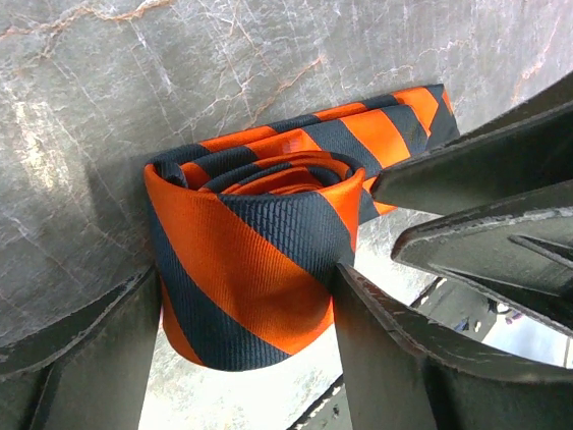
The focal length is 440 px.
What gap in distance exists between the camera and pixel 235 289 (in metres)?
0.119

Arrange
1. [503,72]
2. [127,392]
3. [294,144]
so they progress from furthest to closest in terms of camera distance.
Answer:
[503,72]
[294,144]
[127,392]

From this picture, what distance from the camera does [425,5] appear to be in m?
0.254

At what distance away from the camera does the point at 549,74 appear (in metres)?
0.458

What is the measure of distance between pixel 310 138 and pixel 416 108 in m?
0.090

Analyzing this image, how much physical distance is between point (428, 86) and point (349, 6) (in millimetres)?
84

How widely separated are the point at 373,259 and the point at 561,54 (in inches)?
14.67

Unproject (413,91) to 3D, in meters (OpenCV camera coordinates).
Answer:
(0.070, -0.068, 0.250)

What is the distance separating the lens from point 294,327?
0.130 metres

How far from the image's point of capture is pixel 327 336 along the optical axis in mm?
238

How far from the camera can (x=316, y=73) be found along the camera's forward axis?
19.4 cm

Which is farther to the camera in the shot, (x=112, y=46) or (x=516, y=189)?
(x=516, y=189)

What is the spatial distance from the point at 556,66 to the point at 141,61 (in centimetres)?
47.4

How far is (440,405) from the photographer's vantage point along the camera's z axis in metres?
0.068

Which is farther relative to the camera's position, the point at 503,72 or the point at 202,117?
the point at 503,72

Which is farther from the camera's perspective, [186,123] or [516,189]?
[516,189]

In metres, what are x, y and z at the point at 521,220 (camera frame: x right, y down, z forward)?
(0.070, 0.002, 0.138)

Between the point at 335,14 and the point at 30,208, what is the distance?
15.0 cm

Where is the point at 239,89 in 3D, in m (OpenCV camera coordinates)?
(-0.018, -0.047, 0.163)

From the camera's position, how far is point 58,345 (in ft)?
0.256

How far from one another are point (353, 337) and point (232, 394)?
0.093 metres

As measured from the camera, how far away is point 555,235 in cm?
14.5

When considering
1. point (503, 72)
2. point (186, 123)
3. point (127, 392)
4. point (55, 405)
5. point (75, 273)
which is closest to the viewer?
point (55, 405)
